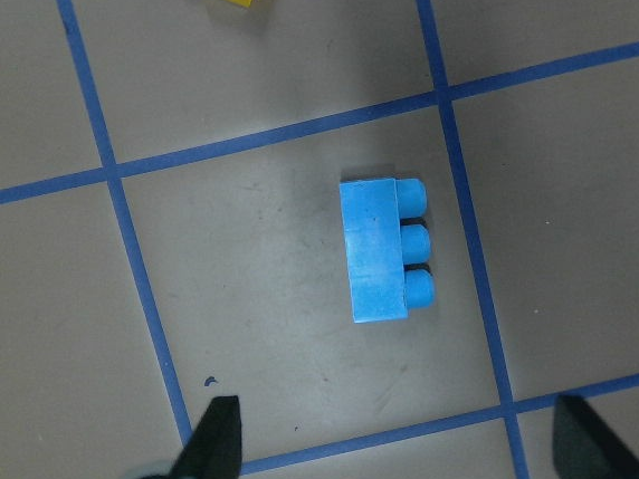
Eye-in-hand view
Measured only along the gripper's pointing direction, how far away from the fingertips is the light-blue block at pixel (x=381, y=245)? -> Around 7.3 inches.
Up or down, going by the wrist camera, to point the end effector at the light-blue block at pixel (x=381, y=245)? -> Up.
